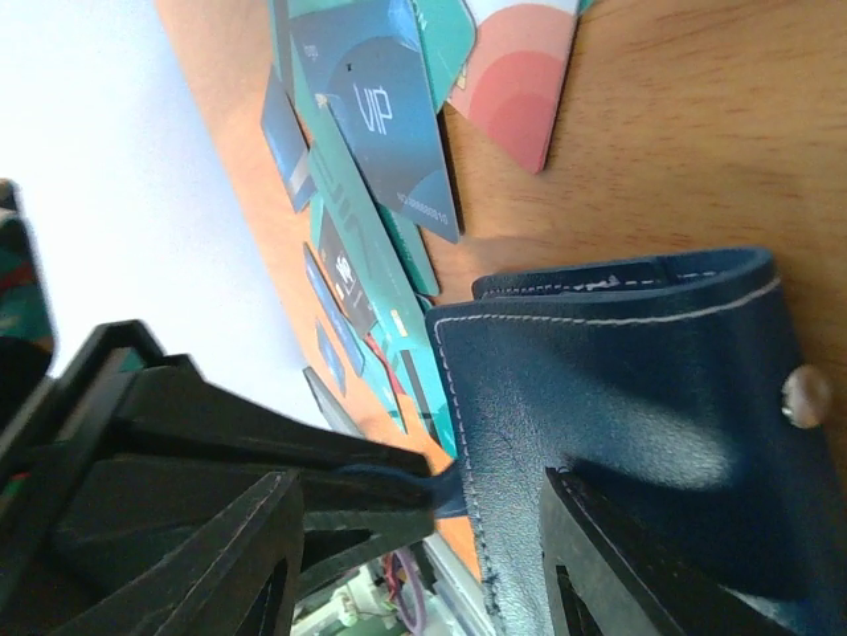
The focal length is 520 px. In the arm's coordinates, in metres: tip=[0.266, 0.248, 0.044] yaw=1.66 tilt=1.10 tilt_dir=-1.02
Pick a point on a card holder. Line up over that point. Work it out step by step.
Card holder: pixel (633, 376)
Where the gripper would land: (520, 445)
Error right in the image: about 0.011 m
Error up in the image: about 0.035 m
Image right, in the arm's axes = (cos(yaw), sin(yaw)) = (cos(1.66), sin(1.66)) = (-0.089, 0.996)
Image up, in the arm's axes = (-sin(yaw), cos(yaw)) = (-0.996, -0.089)
Move = error right * image right + error up * image up = 0.011 * (-0.089, 0.996) + 0.035 * (-0.996, -0.089) = (-0.036, 0.008) m
New position = tip + move = (0.266, 0.248) + (-0.036, 0.008) = (0.230, 0.256) m
Length of the move = sqrt((-0.036)^2 + 0.008^2) = 0.037 m
Lined up before the move (within 0.02 m)? 0.037 >= 0.02, so no
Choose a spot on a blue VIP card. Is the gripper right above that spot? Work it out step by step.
Blue VIP card: pixel (283, 135)
Where the gripper would land: (520, 445)
Error right in the image: about -0.198 m
Error up in the image: about -0.037 m, ignoring height (the point only appears above the landing spot because of the viewpoint)
Image right, in the arm's axes = (cos(yaw), sin(yaw)) = (cos(1.66), sin(1.66)) = (-0.089, 0.996)
Image up, in the arm's axes = (-sin(yaw), cos(yaw)) = (-0.996, -0.089)
Move = error right * image right + error up * image up = -0.198 * (-0.089, 0.996) + (-0.037) * (-0.996, -0.089) = (0.054, -0.194) m
New position = tip + move = (0.266, 0.248) + (0.054, -0.194) = (0.320, 0.054) m
Length of the move = sqrt(0.054^2 + (-0.194)^2) = 0.201 m
Lined up (within 0.02 m)? 0.201 >= 0.02, so no
